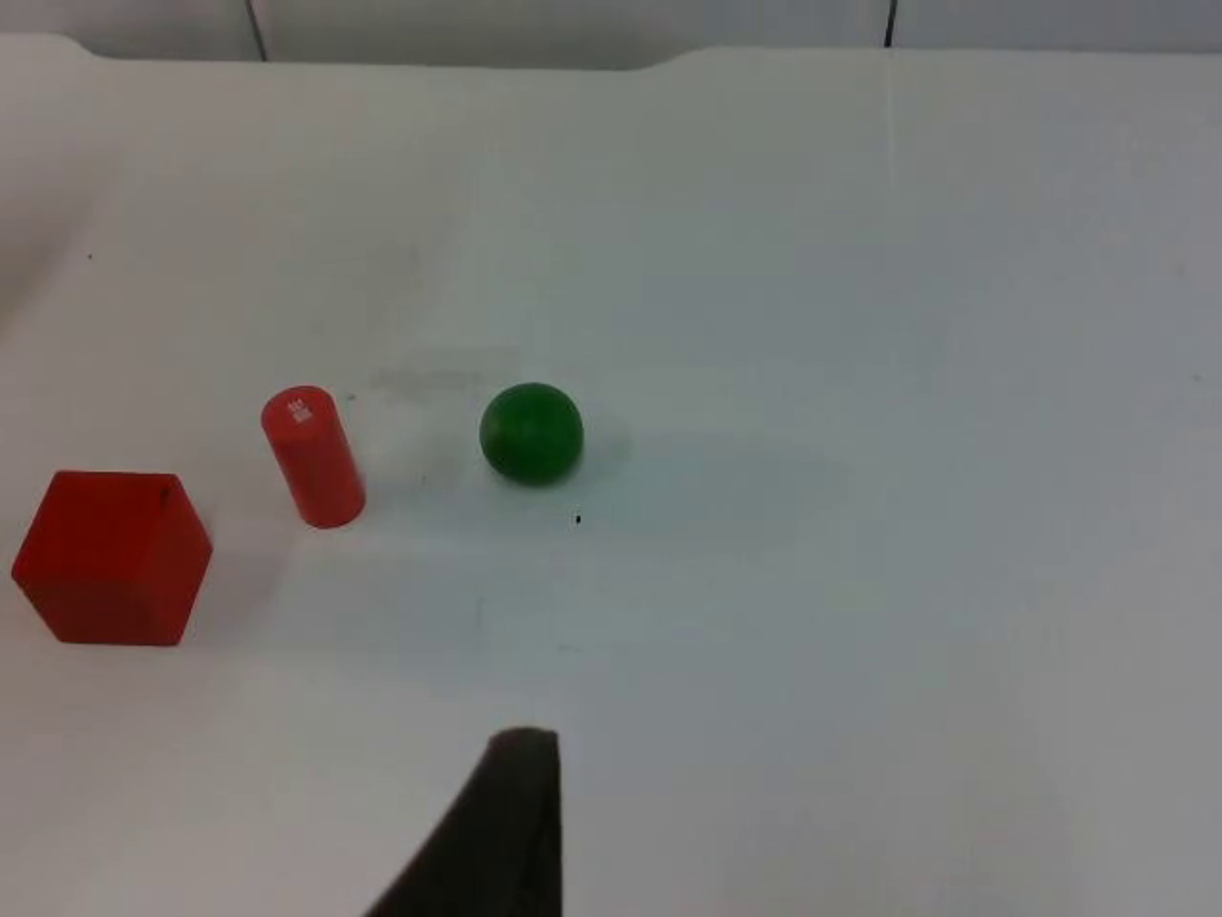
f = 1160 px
1. In the camera image, is it false that the red cube at pixel column 113, row 554 isn't on the green ball's left?
Yes
2. Switching this landscape shot to portrait by rotating it 90 degrees to the left, is the upright red cylinder at pixel column 316, row 457 below or above the green ball?
Below
3. For someone standing behind the camera and looking the same way, is the red cube at pixel column 113, row 554 to their left or right?
Left
4. To look directly at the upright red cylinder at pixel column 316, row 457, should a person sharing the camera's viewpoint turn left or right?
Left
